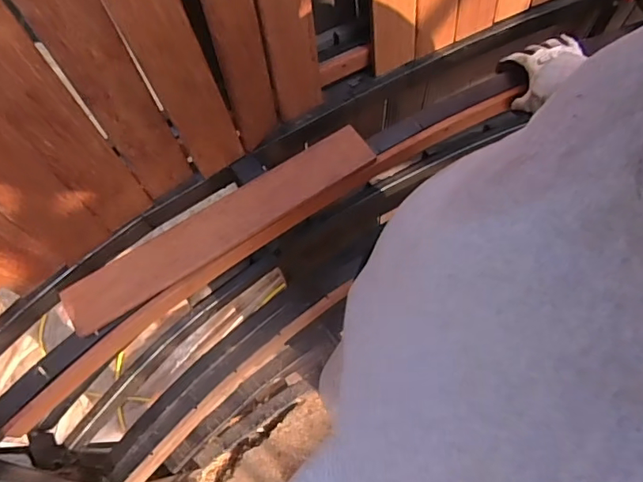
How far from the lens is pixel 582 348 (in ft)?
0.57

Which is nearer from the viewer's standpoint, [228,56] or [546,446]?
[546,446]

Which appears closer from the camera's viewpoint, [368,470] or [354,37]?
[368,470]

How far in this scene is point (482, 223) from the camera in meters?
0.25

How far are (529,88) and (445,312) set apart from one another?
543 millimetres

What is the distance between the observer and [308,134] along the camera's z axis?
0.72 meters

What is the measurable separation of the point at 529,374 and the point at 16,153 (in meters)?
0.50

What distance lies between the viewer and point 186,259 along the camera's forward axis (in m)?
0.61

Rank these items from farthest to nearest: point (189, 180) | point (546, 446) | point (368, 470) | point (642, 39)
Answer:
1. point (189, 180)
2. point (642, 39)
3. point (368, 470)
4. point (546, 446)

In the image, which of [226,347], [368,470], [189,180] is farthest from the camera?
[226,347]

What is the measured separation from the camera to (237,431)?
127.8 cm

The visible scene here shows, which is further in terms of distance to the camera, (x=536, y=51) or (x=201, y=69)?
(x=536, y=51)

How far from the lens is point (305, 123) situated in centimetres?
70.7

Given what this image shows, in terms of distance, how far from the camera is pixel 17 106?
0.47 meters

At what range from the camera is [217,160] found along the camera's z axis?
656 millimetres

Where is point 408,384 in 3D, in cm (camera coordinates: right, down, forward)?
(4.2, 6.9, 24.6)

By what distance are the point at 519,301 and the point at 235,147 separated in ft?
1.69

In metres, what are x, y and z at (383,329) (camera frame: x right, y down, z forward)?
(0.037, 0.054, 0.308)

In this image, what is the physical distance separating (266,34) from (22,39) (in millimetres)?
260

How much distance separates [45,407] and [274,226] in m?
0.34

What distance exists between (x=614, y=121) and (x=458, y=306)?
0.11m

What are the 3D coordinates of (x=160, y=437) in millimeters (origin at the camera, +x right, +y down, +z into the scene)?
(-251, 305, 786)

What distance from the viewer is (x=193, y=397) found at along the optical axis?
817 millimetres
